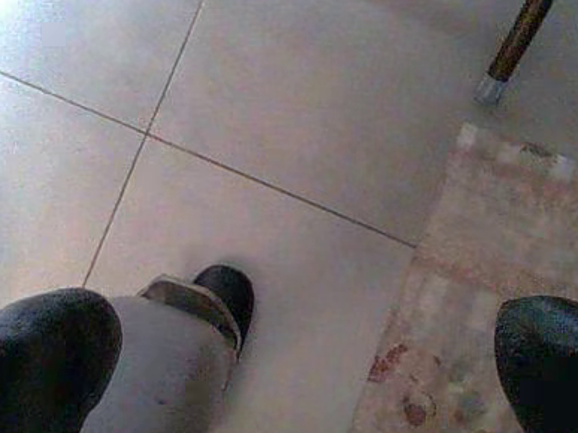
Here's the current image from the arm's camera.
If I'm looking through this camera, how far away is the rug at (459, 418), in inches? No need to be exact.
23in
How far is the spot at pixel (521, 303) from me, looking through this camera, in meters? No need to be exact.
0.10m
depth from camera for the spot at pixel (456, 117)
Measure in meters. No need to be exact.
0.61m
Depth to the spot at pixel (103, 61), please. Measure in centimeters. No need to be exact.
60cm
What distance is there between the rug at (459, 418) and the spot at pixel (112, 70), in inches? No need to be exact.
19in
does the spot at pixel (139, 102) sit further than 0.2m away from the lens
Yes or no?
yes
